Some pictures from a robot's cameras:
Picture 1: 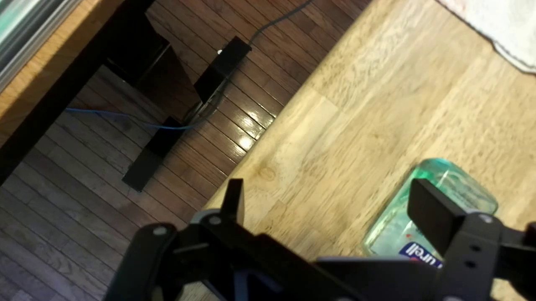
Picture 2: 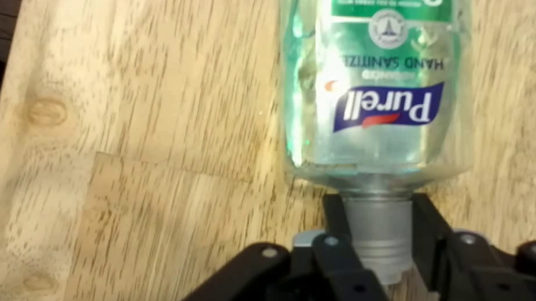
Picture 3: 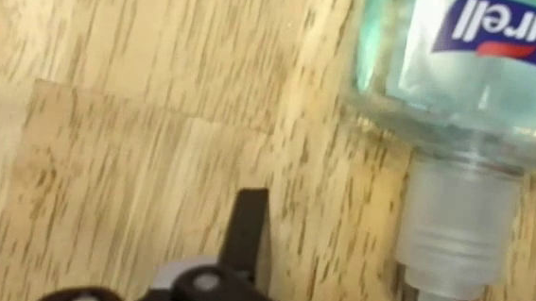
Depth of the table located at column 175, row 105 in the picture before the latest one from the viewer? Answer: 17.9 centimeters.
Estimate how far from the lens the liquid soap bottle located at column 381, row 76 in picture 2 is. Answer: 13.9 centimeters.
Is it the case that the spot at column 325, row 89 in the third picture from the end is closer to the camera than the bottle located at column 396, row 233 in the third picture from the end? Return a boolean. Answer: False
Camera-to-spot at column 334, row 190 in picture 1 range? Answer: 27.0 centimeters.
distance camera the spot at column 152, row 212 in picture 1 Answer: 114.4 centimeters.
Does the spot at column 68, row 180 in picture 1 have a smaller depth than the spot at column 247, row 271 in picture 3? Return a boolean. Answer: False
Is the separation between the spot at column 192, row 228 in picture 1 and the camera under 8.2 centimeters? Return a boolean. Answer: False
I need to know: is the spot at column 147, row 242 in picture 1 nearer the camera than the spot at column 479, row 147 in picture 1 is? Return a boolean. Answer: True
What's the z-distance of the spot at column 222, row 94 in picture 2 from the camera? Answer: 18.0 centimeters.
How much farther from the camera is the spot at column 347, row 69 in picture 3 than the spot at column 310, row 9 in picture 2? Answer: 2.8 centimeters.
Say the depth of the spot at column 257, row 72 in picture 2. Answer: 18.1 centimeters.
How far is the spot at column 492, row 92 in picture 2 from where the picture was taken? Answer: 18.7 centimeters.
